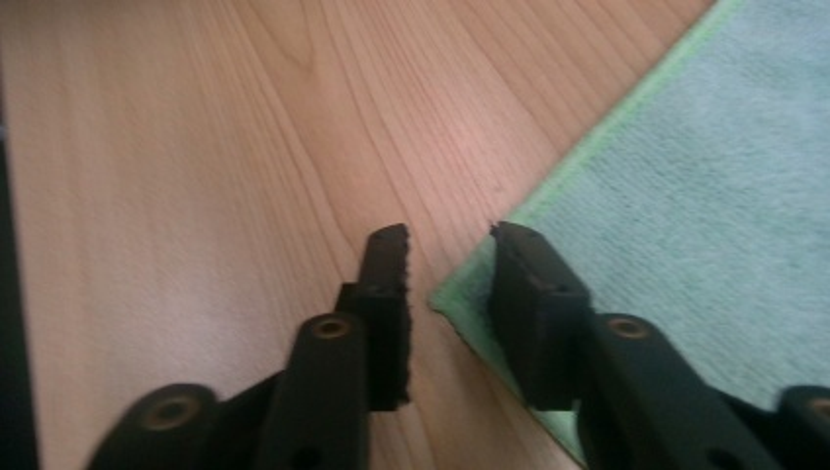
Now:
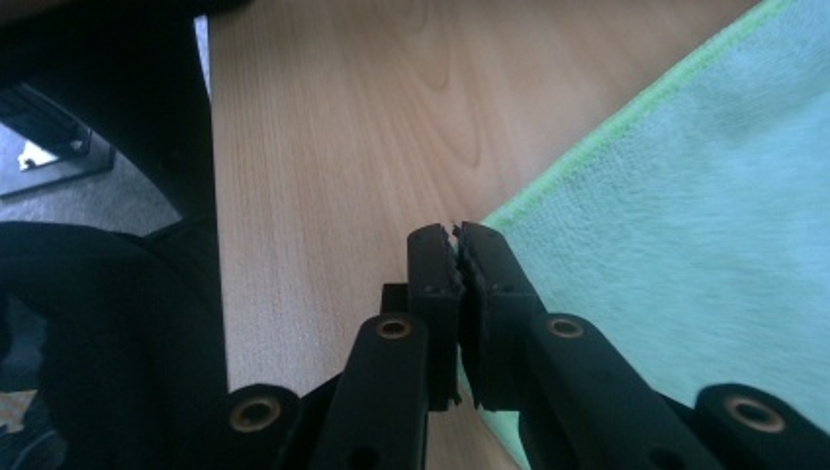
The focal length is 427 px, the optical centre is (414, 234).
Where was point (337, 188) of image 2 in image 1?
[138, 28]
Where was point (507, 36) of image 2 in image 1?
out of view
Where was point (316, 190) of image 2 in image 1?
[114, 32]
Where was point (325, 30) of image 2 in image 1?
out of view
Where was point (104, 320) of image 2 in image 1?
out of view
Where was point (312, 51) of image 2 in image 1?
out of view
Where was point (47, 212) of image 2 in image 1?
out of view
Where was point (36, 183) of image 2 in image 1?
out of view
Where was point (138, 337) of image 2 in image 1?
out of view
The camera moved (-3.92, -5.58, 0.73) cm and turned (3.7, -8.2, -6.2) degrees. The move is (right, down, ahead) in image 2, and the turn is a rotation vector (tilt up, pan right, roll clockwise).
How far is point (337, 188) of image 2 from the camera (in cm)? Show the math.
Match in image 1: (138, 28)
Lens distortion: small
Without the rotation = (138, 28) rotated by (-3.7, 8.2, 6.2) degrees = (243, 52)
Shift in y = 52 - 188 = -136 px
Pixels from centre = 52 - 234 = -182 px
Depth = (focal length * move down - pixels from centre * move ahead) / shift = (427 * (-5.58) - (-182) * 0.73) / (-136) = (-2382.66 - (-132.86)) / (-136) = -2249.8 / (-136) = 16.5 cm
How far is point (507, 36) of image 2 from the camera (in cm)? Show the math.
Match in image 1: out of view, so can't triangulate
Estimated depth ≈ 18.2 cm
